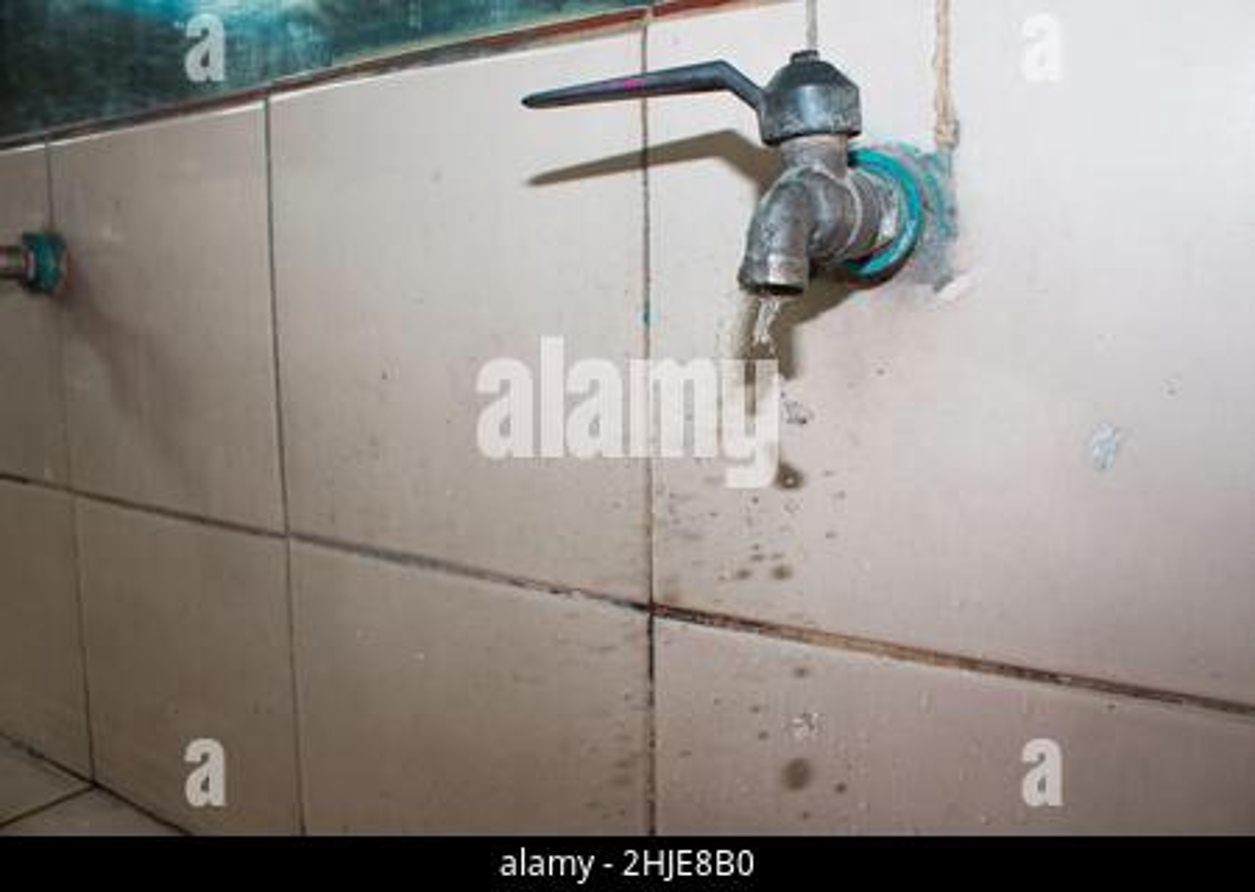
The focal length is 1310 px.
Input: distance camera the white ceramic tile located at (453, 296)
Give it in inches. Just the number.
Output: 21.5
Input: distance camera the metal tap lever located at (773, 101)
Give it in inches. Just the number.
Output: 16.0
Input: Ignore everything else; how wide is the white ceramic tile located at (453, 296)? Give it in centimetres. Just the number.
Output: 20.7
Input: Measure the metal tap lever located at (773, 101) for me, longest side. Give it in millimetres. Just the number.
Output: 102
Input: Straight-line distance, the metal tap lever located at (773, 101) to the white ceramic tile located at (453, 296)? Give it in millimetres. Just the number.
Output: 189
